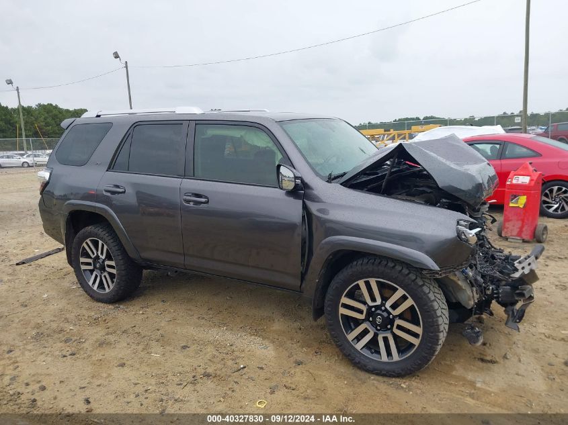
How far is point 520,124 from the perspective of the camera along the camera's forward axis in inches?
819

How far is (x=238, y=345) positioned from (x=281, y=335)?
39cm

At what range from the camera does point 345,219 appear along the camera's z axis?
3086mm

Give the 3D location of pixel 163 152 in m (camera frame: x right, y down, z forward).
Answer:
(-1.12, -0.55, 4.02)

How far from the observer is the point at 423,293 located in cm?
286

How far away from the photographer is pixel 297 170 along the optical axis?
3.31 m

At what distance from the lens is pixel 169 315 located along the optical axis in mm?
4238

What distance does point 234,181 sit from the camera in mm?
3613

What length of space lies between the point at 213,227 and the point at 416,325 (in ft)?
5.77

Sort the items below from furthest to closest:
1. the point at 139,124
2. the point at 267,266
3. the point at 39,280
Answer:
the point at 39,280, the point at 139,124, the point at 267,266

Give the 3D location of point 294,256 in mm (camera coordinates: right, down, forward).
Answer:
(77, 332, 3301)

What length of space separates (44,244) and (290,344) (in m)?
5.27

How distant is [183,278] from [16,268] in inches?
95.9

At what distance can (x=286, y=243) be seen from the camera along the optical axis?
3.30 meters

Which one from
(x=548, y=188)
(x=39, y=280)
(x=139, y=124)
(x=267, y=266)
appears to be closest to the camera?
(x=267, y=266)

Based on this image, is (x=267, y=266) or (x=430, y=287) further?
(x=267, y=266)

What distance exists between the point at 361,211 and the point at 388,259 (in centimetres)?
38

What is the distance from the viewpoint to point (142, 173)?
409cm

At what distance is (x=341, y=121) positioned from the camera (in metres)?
4.52

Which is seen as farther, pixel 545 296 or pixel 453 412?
pixel 545 296

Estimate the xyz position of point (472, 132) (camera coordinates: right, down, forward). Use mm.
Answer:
(5360, -2278, 12375)

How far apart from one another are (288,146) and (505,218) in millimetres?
4302

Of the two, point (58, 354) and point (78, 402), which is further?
point (58, 354)
